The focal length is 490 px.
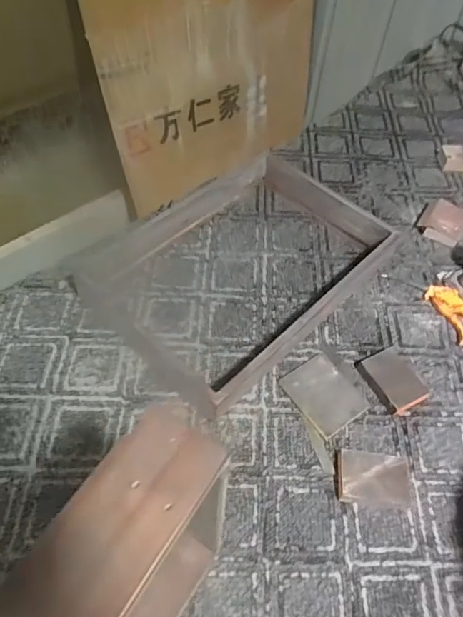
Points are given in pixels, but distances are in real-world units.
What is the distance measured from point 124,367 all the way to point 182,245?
29.5 cm

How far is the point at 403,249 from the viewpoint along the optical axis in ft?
3.33

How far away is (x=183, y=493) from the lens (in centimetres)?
36.1

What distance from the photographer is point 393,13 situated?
163.0 cm

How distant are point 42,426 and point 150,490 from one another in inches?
17.38

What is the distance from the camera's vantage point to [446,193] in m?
1.13

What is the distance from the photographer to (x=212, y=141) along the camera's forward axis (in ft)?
5.74

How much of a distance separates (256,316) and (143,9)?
1.05m

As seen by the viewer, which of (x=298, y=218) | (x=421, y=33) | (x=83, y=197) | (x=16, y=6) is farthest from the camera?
(x=83, y=197)

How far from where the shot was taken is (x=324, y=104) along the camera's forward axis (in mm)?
1973

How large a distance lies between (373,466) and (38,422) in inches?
19.90

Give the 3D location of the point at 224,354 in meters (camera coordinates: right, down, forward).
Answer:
(-0.012, 0.079, 0.838)

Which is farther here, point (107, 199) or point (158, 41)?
point (107, 199)

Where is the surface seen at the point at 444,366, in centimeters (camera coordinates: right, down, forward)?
(37.4, 10.2, 85.6)

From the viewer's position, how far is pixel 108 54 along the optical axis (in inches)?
55.41

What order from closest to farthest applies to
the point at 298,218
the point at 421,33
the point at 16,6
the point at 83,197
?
the point at 298,218 < the point at 16,6 < the point at 421,33 < the point at 83,197

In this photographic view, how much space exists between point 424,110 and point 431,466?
100.8cm

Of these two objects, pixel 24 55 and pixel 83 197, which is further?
pixel 83 197

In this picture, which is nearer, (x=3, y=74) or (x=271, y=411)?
(x=271, y=411)

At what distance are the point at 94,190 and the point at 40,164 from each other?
0.763ft

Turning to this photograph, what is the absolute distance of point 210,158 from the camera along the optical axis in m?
1.77

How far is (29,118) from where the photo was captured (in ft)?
5.68

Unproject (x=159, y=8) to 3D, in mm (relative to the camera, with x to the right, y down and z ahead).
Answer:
(-208, -870, 1412)
